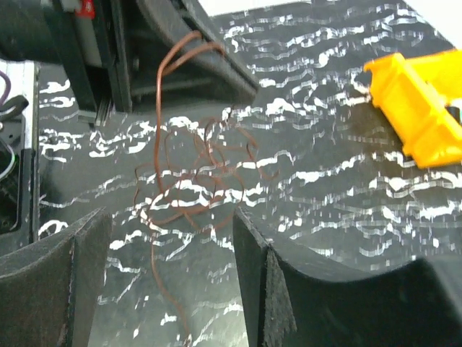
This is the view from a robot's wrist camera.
To reach the yellow bin near (416, 83), the hand has to go right.
The range from the camera to the yellow bin near (416, 83) is 15 in.
